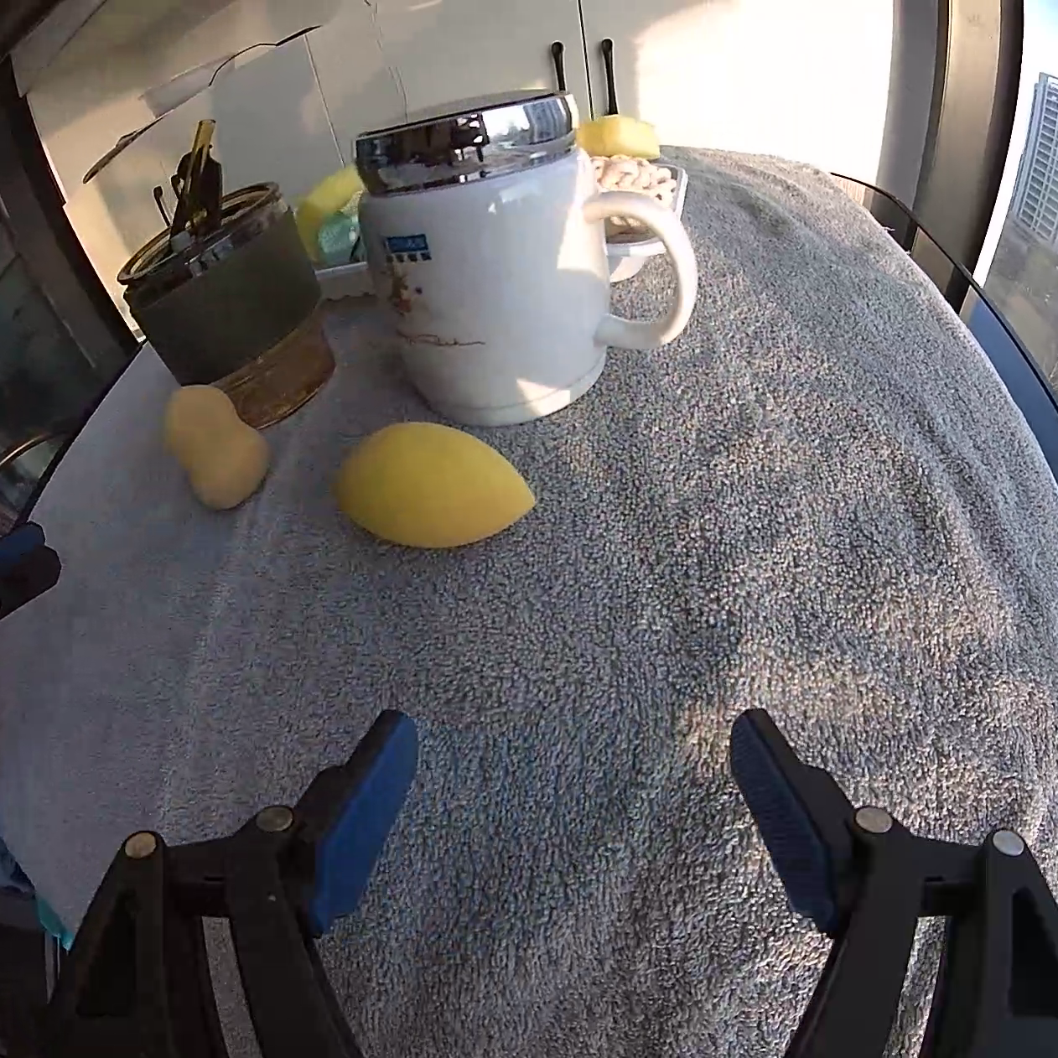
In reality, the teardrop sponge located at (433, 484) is 3.8 centimeters wide.
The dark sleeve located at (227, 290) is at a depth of 14.7 centimeters.
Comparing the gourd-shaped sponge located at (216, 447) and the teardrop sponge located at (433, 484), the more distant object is the gourd-shaped sponge.
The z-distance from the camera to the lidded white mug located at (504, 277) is 13.8 centimeters.
